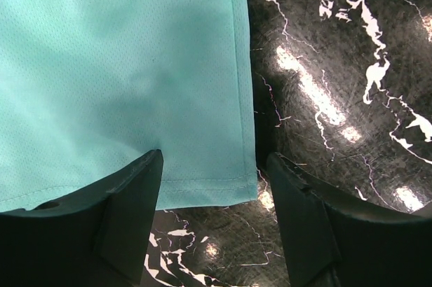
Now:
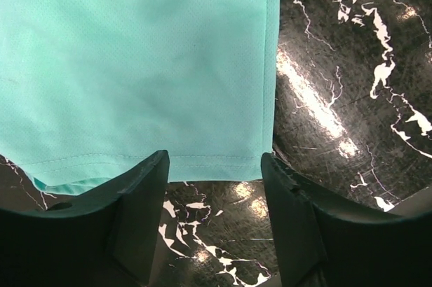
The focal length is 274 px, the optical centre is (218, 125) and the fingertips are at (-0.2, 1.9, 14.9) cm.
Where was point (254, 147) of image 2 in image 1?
[235, 168]
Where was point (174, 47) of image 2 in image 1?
[130, 63]
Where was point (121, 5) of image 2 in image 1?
[63, 20]
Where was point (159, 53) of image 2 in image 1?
[114, 72]
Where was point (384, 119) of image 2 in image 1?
[381, 126]
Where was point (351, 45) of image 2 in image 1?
[336, 45]
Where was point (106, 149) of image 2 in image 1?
[72, 180]
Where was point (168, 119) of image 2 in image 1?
[135, 143]
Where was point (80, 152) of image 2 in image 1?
[42, 186]
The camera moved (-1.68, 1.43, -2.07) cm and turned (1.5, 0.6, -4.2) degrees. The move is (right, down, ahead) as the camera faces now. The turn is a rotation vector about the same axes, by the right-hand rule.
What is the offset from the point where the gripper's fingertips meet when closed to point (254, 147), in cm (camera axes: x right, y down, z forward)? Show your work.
Same point in image 1: (235, 168)
Lens distortion: small
Corrected for the turn = (235, 168) rotated by (-1.5, -0.6, 4.2) degrees = (229, 176)
Shift in y = 176 - 147 = 29 px
Pixels from centre = 176 - 125 = 51 px
Depth = (focal length * move down - pixels from centre * move ahead) / shift = (274 * 1.43 - 51 * (-2.07)) / 29 = (391.82 - (-105.57)) / 29 = 497.39 / 29 = 17.2 cm
Right of the camera = (x - centre x) * depth / focal length = (254 - 218) * 17.2 / 274 = 2.3 cm
Down from the camera = (y - centre y) * depth / focal length = (147 - 125) * 17.2 / 274 = 1.4 cm
Offset = (right, down, depth) - fingertips = (2.3, 1.4, 17.2) - (-0.2, 1.9, 14.9) = (2.5, -0.5, 2.3) cm
Between the fingers? no
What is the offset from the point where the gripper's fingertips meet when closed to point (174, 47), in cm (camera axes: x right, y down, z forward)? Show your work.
Same point in image 1: (130, 63)
Lens distortion: small
Corrected for the turn = (130, 63) rotated by (-1.5, -0.6, 4.2) degrees = (132, 64)
Shift in x = 132 - 174 = -42 px
Pixels from centre = 132 - 218 = -86 px
Depth = (focal length * move right - pixels from centre * move ahead) / shift = (274 * (-1.68) - (-86) * (-2.07)) / (-42) = (-460.32 - 178.02) / (-42) = -638.34 / (-42) = 15.2 cm
Right of the camera = (x - centre x) * depth / focal length = (174 - 218) * 15.2 / 274 = -2.4 cm
Down from the camera = (y - centre y) * depth / focal length = (47 - 125) * 15.2 / 274 = -4.3 cm
Offset = (right, down, depth) - fingertips = (-2.4, -4.3, 15.2) - (-0.2, 1.9, 14.9) = (-2.2, -6.2, 0.3) cm
Between the fingers? no
